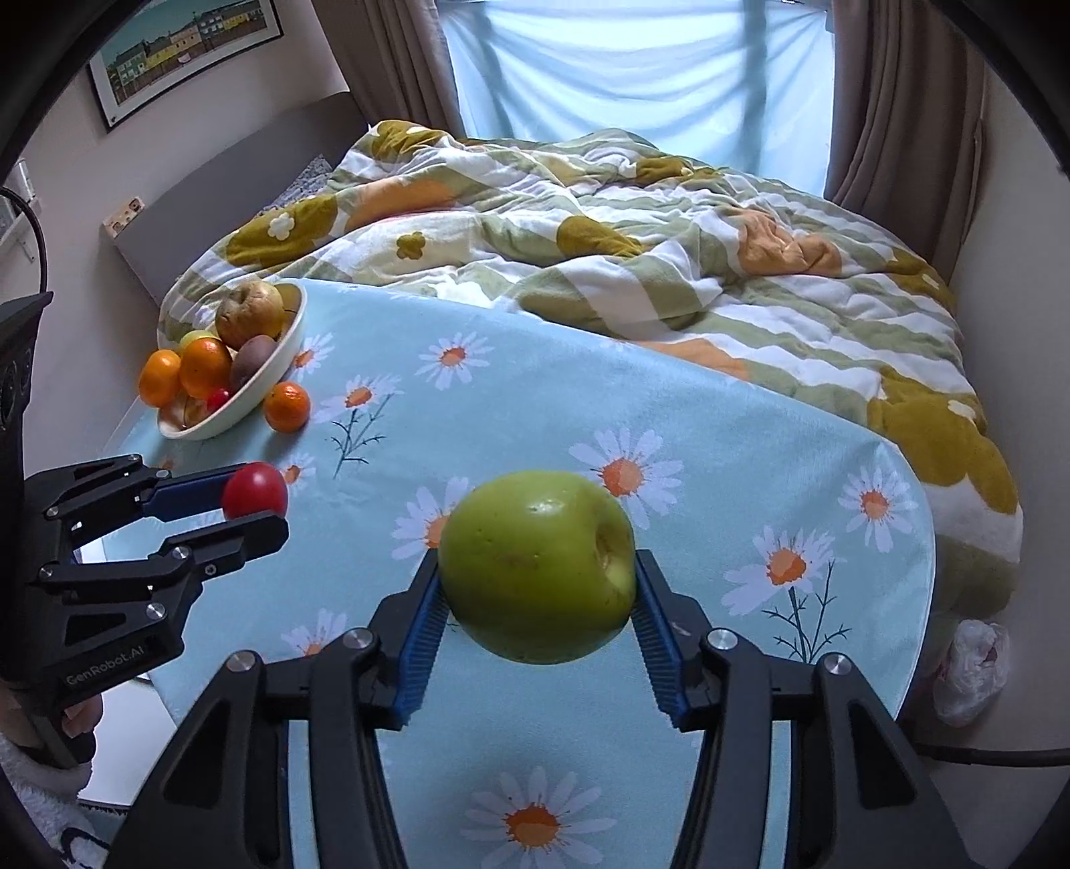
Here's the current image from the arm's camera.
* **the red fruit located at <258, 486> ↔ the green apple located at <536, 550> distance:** 4.9 inches.
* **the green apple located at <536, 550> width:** 1.9 inches.
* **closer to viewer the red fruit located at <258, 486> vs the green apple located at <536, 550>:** The green apple.
